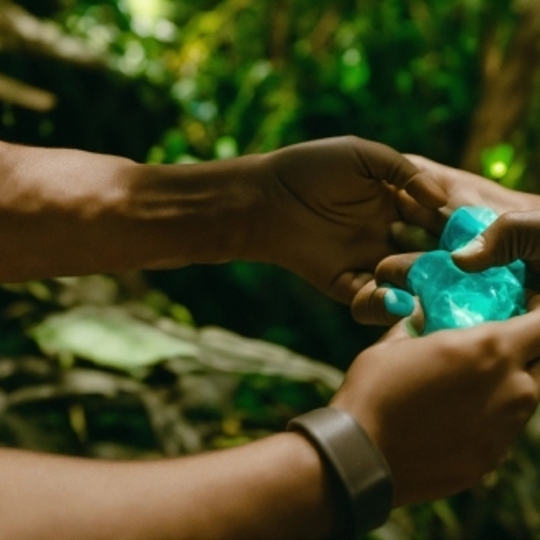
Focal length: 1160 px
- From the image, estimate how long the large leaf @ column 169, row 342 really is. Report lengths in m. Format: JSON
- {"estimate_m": 0.271}
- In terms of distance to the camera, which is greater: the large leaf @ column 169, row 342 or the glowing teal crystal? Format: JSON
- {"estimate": "large leaf"}
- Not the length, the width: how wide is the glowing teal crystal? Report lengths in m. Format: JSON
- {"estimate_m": 0.075}
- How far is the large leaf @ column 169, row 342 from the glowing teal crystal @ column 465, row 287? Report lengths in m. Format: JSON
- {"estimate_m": 0.356}
